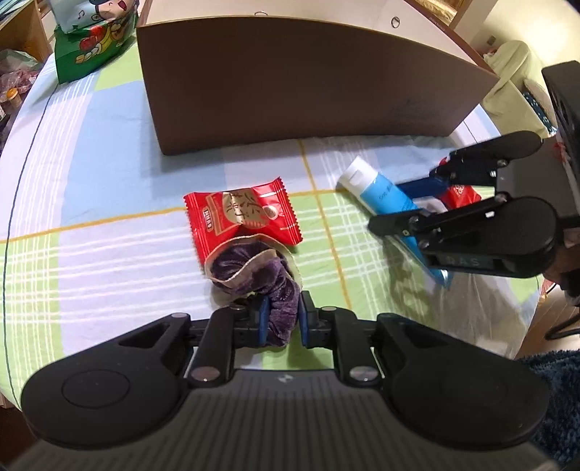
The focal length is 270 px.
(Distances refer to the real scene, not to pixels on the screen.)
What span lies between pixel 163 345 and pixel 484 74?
1.072 ft

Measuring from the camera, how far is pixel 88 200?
176mm

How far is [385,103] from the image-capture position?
8.35 inches

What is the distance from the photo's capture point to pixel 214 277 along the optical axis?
0.138 meters

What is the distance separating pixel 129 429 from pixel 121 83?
0.322 m

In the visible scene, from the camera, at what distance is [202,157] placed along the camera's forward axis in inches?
8.27

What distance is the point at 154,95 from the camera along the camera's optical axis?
14.4cm

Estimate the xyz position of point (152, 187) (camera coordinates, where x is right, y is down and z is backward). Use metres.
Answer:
(-0.103, -0.034, -0.191)

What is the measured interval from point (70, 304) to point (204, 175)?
146mm

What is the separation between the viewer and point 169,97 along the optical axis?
0.494ft

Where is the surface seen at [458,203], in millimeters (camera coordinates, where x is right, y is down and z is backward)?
(180, -29, -236)

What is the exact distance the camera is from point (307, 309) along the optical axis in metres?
0.115

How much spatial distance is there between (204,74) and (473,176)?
0.202m

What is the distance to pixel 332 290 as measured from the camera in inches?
7.42

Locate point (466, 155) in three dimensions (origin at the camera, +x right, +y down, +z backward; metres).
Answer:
(0.145, -0.060, -0.174)

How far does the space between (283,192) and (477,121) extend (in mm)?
402

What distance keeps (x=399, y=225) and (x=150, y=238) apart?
17.9cm

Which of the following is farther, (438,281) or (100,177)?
(438,281)

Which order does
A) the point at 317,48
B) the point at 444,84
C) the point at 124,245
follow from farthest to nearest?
the point at 444,84, the point at 124,245, the point at 317,48

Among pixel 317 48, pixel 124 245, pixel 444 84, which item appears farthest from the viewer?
pixel 444 84

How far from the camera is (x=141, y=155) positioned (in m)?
0.200

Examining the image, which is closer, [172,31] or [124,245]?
[172,31]

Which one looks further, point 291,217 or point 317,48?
point 291,217
